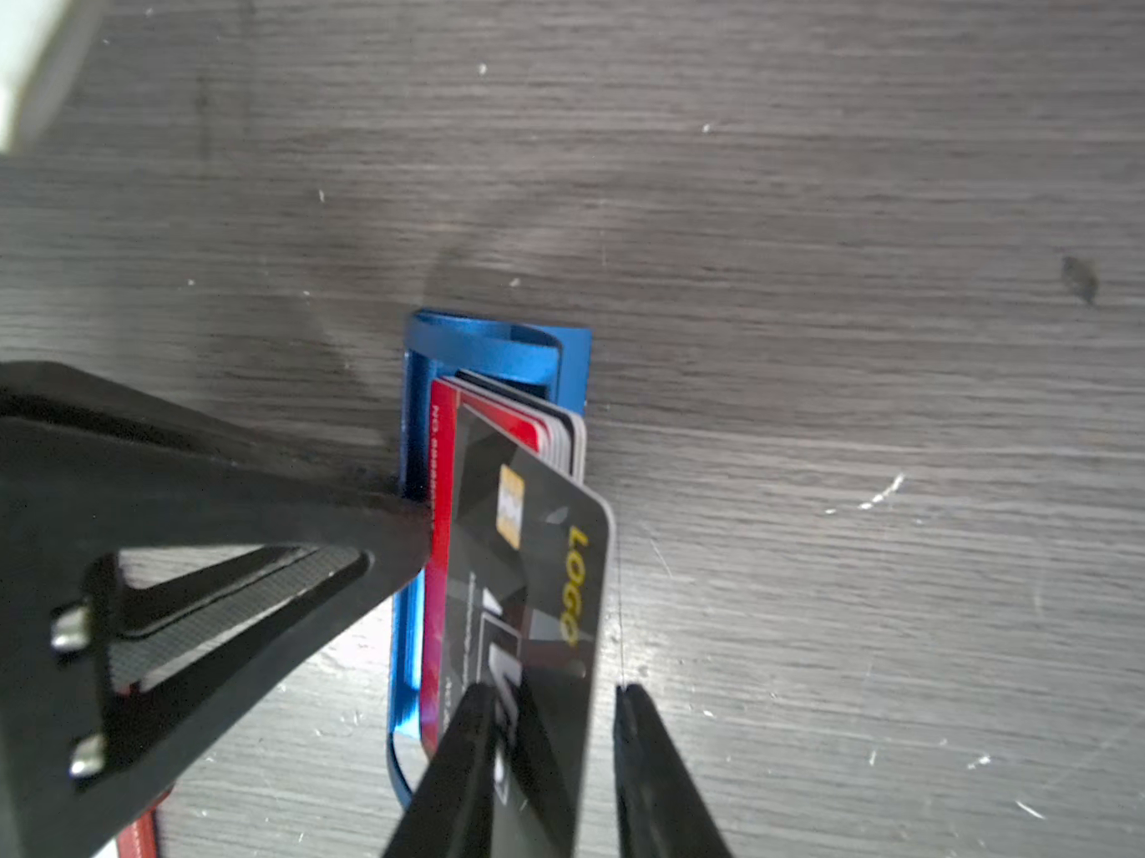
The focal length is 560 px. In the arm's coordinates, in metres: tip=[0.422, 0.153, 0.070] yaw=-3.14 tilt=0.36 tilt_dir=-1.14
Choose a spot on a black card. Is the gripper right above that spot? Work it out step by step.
Black card: pixel (533, 577)
Going straight down, the gripper lands at: (577, 709)
Error right in the picture ≈ -0.008 m
Error up in the picture ≈ 0.022 m
Picture right, in the arm's axes = (cos(yaw), sin(yaw)) = (cos(-3.14), sin(-3.14)) = (-1.000, -0.002)
Picture up, in the arm's axes = (-sin(yaw), cos(yaw)) = (0.002, -1.000)
Move = error right * picture right + error up * picture up = -0.008 * (-1.000, -0.002) + 0.022 * (0.002, -1.000) = (0.008, -0.022) m
Goal = tip + move = (0.422, 0.153) + (0.008, -0.022) = (0.430, 0.131) m
Length of the move = sqrt(0.008^2 + (-0.022)^2) = 0.023 m
Lined up (within 0.02 m)? 0.023 >= 0.02, so no
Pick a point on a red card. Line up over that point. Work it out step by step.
Red card: pixel (441, 577)
Going straight down, the gripper lands at: (577, 709)
Error right in the picture ≈ -0.034 m
Error up in the picture ≈ 0.008 m
Picture right, in the arm's axes = (cos(yaw), sin(yaw)) = (cos(-3.14), sin(-3.14)) = (-1.000, -0.002)
Picture up, in the arm's axes = (-sin(yaw), cos(yaw)) = (0.002, -1.000)
Move = error right * picture right + error up * picture up = -0.034 * (-1.000, -0.002) + 0.008 * (0.002, -1.000) = (0.034, -0.008) m
Goal = tip + move = (0.422, 0.153) + (0.034, -0.008) = (0.456, 0.145) m
Length of the move = sqrt(0.034^2 + (-0.008)^2) = 0.035 m
Lined up before the move (within 0.02 m)? 0.035 >= 0.02, so no
